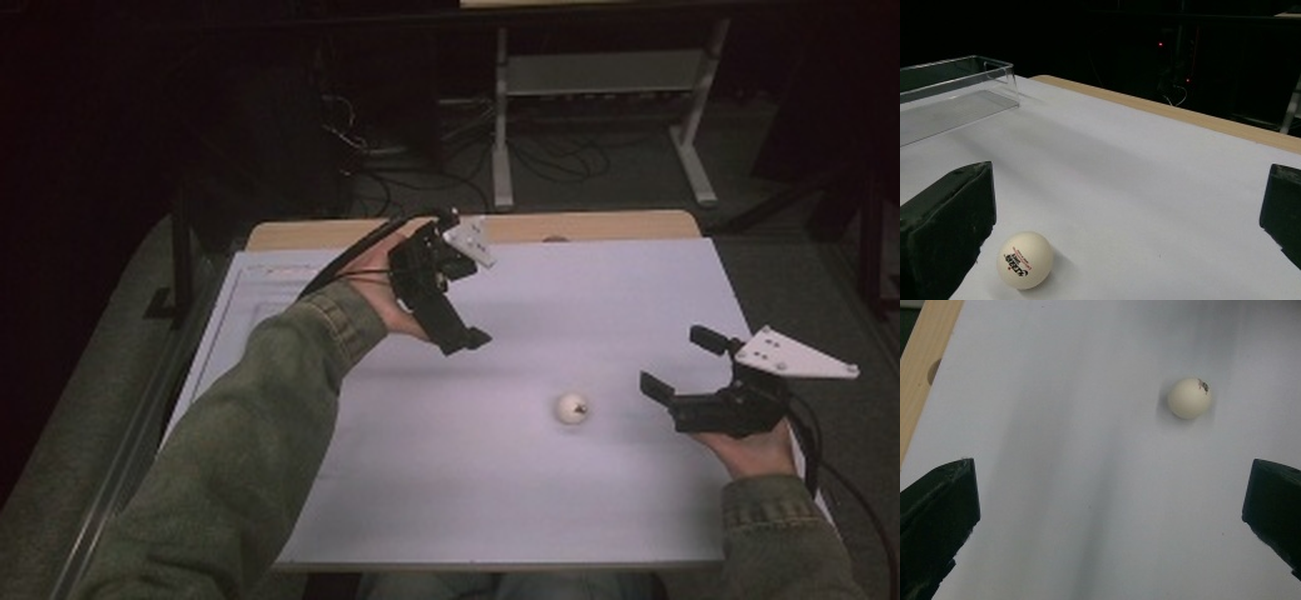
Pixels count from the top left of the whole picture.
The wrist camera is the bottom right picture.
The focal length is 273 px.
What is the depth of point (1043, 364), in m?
0.342
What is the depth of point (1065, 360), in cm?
33.6
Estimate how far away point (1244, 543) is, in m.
0.246
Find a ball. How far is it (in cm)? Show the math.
Position in the image: (1191, 397)
Edge pixels: (1175, 384), (1204, 413)
Size in pixels = √((1204 − 1175)² + (413 − 384)²) = 41 px
Real size ≈ 4.0 cm
Depth = focal length × real size ÷ size in pixels = 273 × 4.0 ÷ 41 = 26.6 cm
